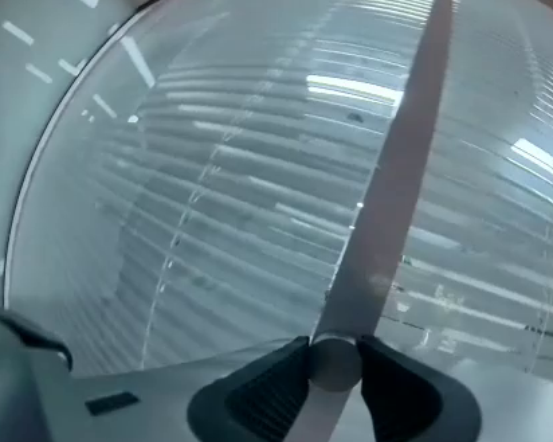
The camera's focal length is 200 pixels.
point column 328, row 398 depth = 9.6 cm
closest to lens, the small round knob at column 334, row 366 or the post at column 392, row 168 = the small round knob
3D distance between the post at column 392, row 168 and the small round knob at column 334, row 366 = 12.6 cm
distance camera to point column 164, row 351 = 17.4 cm
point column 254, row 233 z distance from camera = 17.7 cm
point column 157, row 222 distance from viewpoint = 21.4 cm
